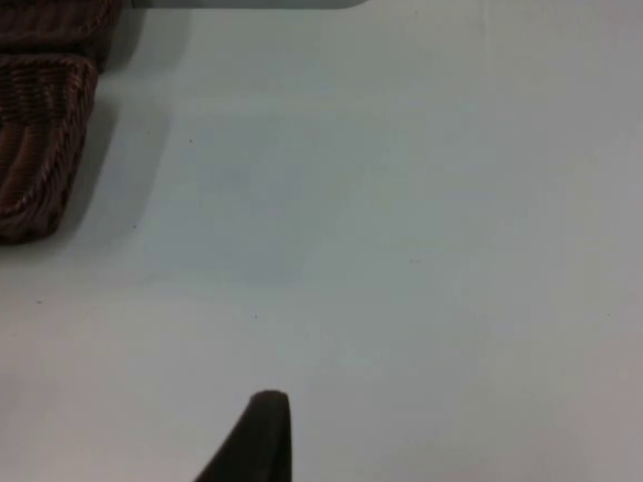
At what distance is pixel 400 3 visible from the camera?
72.3 centimetres

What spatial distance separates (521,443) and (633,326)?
0.118 meters

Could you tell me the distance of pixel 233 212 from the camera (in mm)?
535

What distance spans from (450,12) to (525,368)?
0.423 meters

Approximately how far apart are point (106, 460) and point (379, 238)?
243 millimetres

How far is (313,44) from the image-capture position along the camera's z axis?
68.3cm

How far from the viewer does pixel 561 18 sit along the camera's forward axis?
68.7 centimetres

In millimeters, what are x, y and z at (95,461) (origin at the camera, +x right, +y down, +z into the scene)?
(-137, 134, 404)

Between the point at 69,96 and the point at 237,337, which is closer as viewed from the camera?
the point at 237,337

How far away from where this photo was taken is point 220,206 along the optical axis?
54.0 cm

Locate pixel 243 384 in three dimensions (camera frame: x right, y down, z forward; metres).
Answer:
(-0.051, 0.093, 0.432)

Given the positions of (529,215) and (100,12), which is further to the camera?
(100,12)

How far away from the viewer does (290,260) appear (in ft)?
1.636

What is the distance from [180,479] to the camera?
1.293 feet

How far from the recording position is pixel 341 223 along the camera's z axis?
520mm

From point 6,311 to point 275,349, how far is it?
0.655ft

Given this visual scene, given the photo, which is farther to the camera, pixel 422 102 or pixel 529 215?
pixel 422 102

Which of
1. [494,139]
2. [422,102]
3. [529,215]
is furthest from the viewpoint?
[422,102]

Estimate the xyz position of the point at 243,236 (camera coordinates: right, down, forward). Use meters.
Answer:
(-0.060, -0.003, 0.518)

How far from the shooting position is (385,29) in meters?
0.694

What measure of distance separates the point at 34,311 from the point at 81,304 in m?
0.033

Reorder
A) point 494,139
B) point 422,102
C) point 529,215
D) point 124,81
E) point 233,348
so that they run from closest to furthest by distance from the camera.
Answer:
point 233,348 → point 529,215 → point 494,139 → point 422,102 → point 124,81

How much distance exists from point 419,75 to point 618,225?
0.237 meters
